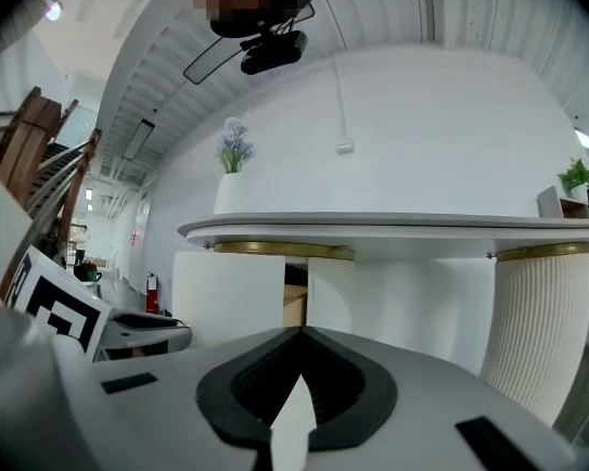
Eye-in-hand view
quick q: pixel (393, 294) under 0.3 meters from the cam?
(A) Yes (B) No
B
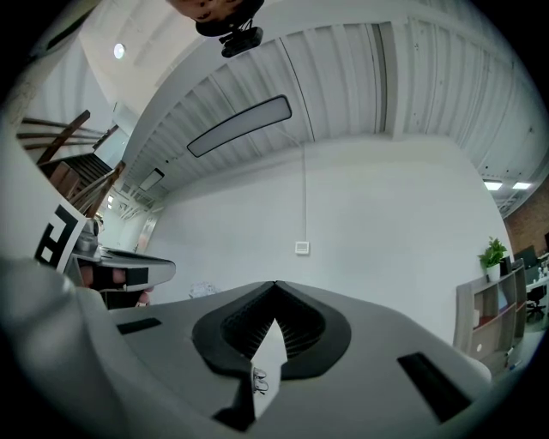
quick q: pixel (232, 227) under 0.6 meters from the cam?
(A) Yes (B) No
B
